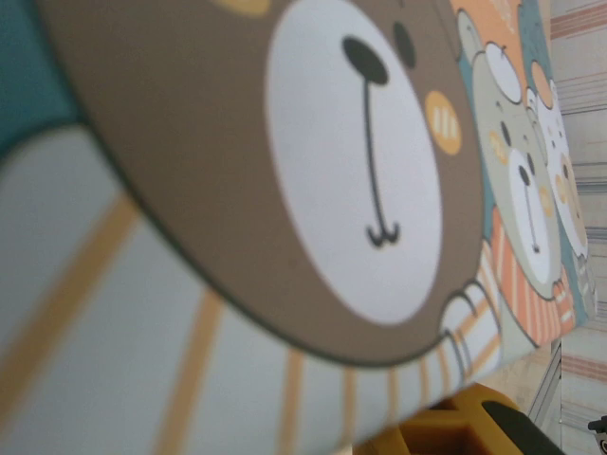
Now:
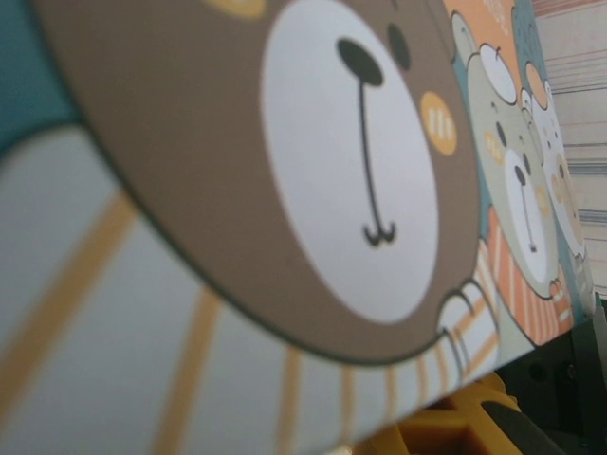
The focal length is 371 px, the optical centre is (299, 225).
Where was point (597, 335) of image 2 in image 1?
out of view
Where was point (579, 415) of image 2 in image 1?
out of view
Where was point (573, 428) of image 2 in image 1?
out of view
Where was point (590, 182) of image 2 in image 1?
out of view
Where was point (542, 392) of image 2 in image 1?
out of view
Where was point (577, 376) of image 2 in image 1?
out of view
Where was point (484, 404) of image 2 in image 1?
on the gripper
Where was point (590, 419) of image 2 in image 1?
out of view
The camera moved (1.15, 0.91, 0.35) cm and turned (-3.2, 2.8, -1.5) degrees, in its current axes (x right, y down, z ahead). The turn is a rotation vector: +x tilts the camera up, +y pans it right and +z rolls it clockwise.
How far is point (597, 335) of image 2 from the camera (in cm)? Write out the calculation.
Same point in image 1: out of view, so can't triangulate
Estimated depth ≈ 12.0 cm
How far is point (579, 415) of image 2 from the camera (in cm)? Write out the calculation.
Same point in image 1: out of view, so can't triangulate
Estimated depth ≈ 11.5 cm
